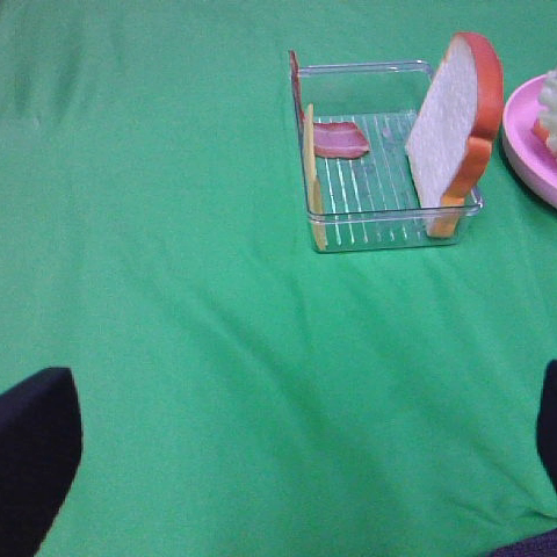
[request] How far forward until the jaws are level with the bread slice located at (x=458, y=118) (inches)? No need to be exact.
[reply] 13 inches
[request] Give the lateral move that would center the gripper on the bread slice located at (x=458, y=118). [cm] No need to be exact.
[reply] right: 11 centimetres
